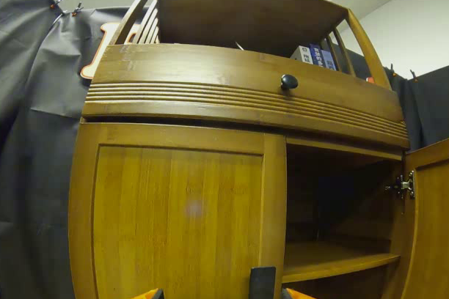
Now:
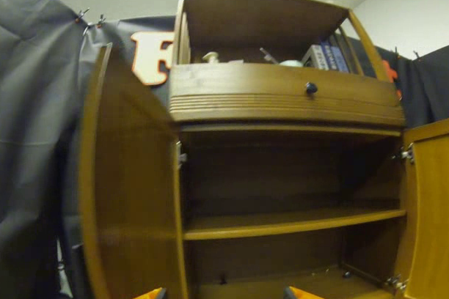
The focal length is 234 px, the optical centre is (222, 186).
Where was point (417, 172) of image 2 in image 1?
[416, 207]
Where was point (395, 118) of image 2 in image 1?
[396, 136]
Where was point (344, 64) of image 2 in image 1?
[334, 68]
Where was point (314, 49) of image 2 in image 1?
[301, 50]
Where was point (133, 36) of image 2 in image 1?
[103, 26]
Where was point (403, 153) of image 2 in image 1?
[403, 183]
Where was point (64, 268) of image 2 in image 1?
out of view
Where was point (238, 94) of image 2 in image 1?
[179, 81]
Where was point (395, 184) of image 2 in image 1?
[386, 221]
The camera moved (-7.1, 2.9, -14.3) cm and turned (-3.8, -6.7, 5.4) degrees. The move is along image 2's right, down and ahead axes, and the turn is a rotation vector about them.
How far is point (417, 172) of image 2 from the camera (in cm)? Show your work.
Same point in image 1: (416, 207)
Lens distortion: too large to triangulate
Depth ≈ 40.3 cm
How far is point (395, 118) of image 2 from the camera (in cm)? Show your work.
Same point in image 1: (396, 136)
Lens distortion: too large to triangulate
Depth ≈ 42.4 cm
